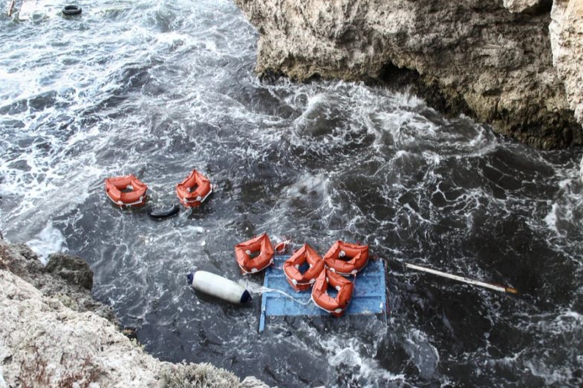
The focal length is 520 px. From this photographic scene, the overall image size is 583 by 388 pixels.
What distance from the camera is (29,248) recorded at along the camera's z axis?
14482mm

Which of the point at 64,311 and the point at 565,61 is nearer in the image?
the point at 64,311

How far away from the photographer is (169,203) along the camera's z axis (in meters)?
16.9

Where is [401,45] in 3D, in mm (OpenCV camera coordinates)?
(3560, -4820, 17164)

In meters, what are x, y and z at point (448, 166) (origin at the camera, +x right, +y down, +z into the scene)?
(5.06, -0.88, 16.97)

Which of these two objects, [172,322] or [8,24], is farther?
[8,24]

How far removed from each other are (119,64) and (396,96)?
13.1m

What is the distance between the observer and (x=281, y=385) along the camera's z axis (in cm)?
1180

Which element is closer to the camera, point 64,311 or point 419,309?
point 64,311

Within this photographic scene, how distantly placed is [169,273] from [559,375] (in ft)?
32.8

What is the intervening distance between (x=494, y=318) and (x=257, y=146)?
31.8ft

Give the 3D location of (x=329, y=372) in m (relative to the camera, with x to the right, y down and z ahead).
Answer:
(0.88, 4.13, 12.03)

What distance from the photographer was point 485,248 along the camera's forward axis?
14.4m

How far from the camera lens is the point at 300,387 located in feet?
38.5

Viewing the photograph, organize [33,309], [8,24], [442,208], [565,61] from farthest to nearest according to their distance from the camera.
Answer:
1. [8,24]
2. [442,208]
3. [565,61]
4. [33,309]

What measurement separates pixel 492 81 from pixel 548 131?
239cm

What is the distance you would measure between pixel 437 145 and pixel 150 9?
18.9 m

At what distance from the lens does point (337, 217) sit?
15745 mm

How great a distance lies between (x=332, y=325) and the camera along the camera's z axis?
13012 millimetres

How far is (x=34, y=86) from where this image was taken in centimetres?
2316

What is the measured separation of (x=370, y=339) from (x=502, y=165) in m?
7.67

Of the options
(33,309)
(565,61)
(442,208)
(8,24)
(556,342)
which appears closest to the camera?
(33,309)

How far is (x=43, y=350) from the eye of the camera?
6757 millimetres
